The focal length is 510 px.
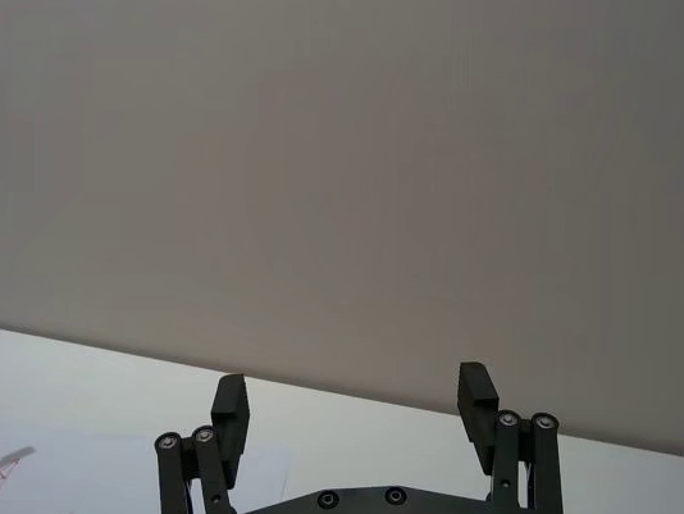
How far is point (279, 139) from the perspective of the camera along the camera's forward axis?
1.215 ft

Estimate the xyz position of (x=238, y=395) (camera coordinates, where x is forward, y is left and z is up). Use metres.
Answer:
(0.154, 0.032, -0.042)

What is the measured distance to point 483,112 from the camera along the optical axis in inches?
13.11

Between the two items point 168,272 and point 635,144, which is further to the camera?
point 168,272

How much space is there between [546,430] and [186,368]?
38.5 centimetres

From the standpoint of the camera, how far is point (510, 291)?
37.7 cm

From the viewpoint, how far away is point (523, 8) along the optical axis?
0.304 meters

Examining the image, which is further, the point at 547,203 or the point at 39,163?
the point at 39,163

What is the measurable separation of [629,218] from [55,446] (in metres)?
0.444

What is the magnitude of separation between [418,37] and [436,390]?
0.914 ft

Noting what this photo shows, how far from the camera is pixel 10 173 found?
43.5 centimetres

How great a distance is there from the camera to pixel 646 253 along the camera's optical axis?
1.128ft

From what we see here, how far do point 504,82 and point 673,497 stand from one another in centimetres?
32.3

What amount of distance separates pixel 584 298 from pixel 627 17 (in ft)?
0.614

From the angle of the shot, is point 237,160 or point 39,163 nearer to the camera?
point 237,160

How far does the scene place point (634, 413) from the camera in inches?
15.78

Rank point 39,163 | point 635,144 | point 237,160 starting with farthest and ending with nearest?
point 39,163, point 237,160, point 635,144

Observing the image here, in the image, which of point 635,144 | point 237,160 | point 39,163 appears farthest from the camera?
point 39,163

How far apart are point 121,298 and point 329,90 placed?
27.1 cm

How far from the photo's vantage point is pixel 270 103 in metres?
0.362

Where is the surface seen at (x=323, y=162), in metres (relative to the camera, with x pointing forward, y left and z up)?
(0.370, 0.014, 0.070)

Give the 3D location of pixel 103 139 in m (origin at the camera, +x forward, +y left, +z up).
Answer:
(0.403, 0.192, 0.095)

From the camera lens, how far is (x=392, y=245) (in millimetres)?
382
